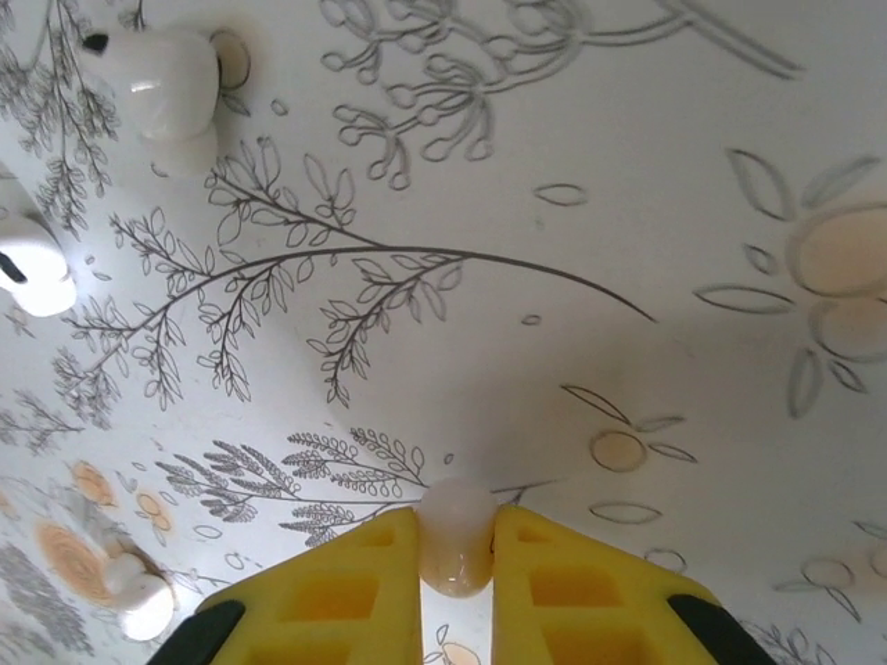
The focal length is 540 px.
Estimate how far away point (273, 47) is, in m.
0.08
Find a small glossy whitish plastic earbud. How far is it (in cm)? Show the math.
Pixel: (161, 72)
Endpoints: (149, 31), (149, 155)
Size in the image = 155 - 31 = 124 px
Actual size ≈ 1.9 cm
Distance = focal length × actual size / size in the image = 540 × 1.9 / 124 = 8.3 cm
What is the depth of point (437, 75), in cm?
7.5
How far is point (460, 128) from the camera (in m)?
0.08
